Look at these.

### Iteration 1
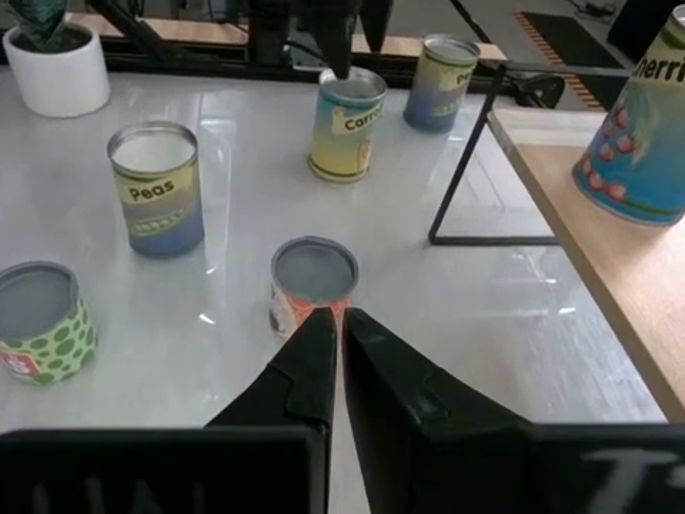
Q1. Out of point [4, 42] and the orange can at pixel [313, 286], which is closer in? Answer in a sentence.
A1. Between the orange can at pixel [313, 286] and point [4, 42], the nearer to the camera turns out to be the orange can at pixel [313, 286].

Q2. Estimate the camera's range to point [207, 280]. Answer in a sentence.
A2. Point [207, 280] lies at roughly 15.2 inches from the camera.


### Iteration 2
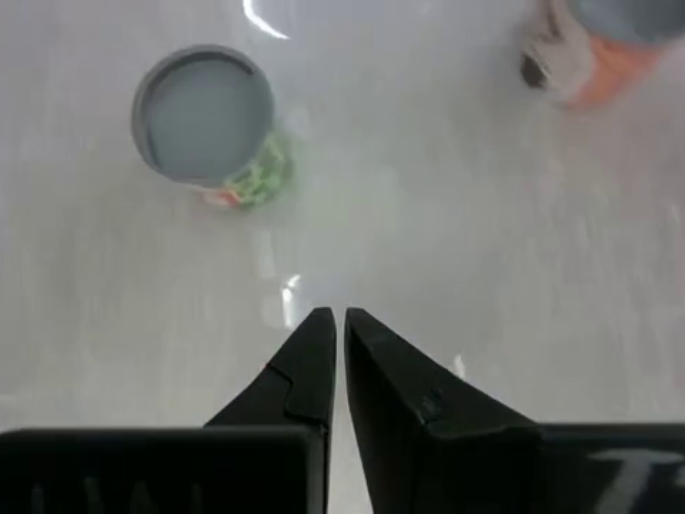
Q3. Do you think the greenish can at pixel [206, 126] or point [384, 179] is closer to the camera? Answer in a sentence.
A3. Measured from the camera, the closer of the greenish can at pixel [206, 126] and point [384, 179] is the greenish can at pixel [206, 126].

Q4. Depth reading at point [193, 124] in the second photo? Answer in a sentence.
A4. From the lens, point [193, 124] in the second photo is about 7.9 inches away.


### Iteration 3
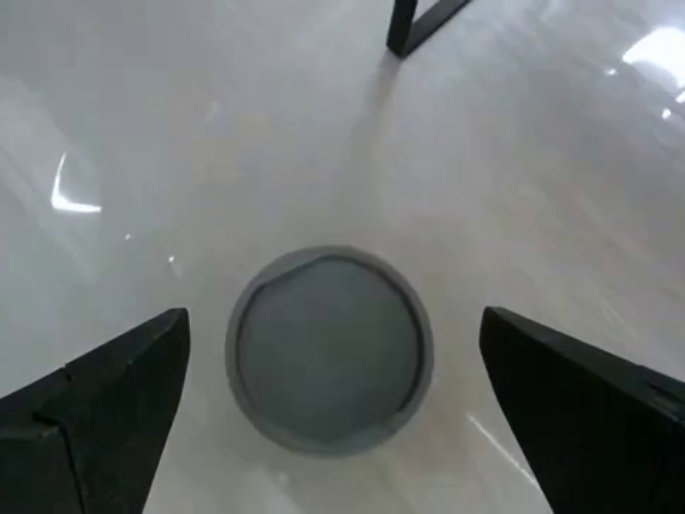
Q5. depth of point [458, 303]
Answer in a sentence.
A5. Point [458, 303] sits 8.3 inches from the camera.


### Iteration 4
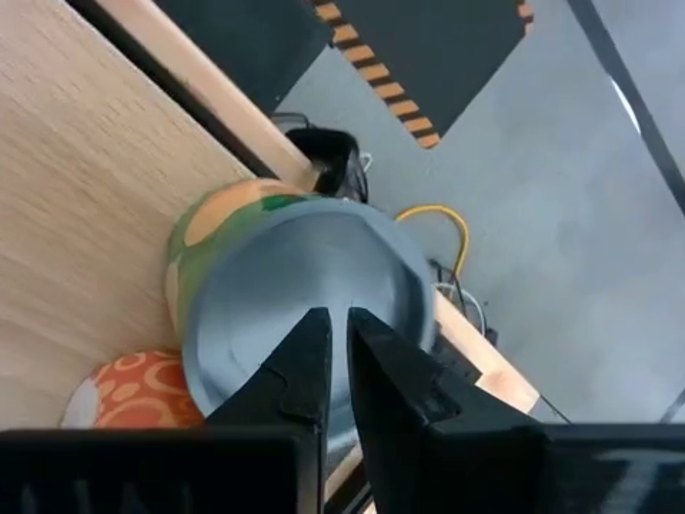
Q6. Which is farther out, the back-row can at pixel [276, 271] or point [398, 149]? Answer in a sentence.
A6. Comparing the back-row can at pixel [276, 271] with point [398, 149], the object at greater depth is point [398, 149].

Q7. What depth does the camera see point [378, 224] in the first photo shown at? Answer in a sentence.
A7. The photo places point [378, 224] in the first photo shown at a depth of 18.4 inches.

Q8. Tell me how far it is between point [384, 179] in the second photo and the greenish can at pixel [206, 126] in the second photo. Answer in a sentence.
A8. Taking depth into account, point [384, 179] in the second photo and the greenish can at pixel [206, 126] in the second photo are 3.9 inches apart.

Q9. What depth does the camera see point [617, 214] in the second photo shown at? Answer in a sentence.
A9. In camera coordinates, point [617, 214] in the second photo shown has a depth of 9.9 inches.

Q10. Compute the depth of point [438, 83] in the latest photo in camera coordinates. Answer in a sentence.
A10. The camera is separated from point [438, 83] in the latest photo by 50.0 inches.

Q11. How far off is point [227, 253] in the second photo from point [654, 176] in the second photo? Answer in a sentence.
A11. The distance separating point [654, 176] in the second photo and point [227, 253] in the second photo is roughly 8.9 inches.

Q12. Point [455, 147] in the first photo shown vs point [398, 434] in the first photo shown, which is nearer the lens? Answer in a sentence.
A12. Between point [455, 147] in the first photo shown and point [398, 434] in the first photo shown, the one that comes first in depth is point [398, 434] in the first photo shown.

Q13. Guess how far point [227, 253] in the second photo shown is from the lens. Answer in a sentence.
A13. The depth of point [227, 253] in the second photo shown is 9.8 inches.

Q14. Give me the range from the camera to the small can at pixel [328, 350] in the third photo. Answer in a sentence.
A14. The photo places the small can at pixel [328, 350] in the third photo at a depth of 5.8 inches.

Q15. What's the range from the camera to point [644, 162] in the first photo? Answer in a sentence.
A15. The distance between the camera and point [644, 162] in the first photo comes out to 10.1 inches.

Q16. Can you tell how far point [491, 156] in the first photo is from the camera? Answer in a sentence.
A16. Judging by eye, point [491, 156] in the first photo is 23.0 inches from the camera.

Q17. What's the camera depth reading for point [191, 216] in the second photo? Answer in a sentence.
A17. Measured from the camera, point [191, 216] in the second photo is 9.9 inches away.

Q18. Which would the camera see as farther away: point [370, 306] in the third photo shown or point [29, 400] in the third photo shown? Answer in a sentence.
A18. Between point [370, 306] in the third photo shown and point [29, 400] in the third photo shown, the greater distance from the camera belongs to point [370, 306] in the third photo shown.

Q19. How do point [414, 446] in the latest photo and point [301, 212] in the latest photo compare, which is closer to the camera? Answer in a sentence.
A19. Between point [414, 446] in the latest photo and point [301, 212] in the latest photo, the one that comes first in depth is point [414, 446] in the latest photo.

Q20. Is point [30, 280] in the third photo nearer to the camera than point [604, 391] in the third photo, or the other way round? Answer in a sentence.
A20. Of point [604, 391] in the third photo and point [30, 280] in the third photo, nearest the camera position is point [604, 391] in the third photo.

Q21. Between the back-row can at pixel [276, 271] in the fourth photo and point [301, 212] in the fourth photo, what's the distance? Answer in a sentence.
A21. The back-row can at pixel [276, 271] in the fourth photo and point [301, 212] in the fourth photo are 0.7 inches apart.

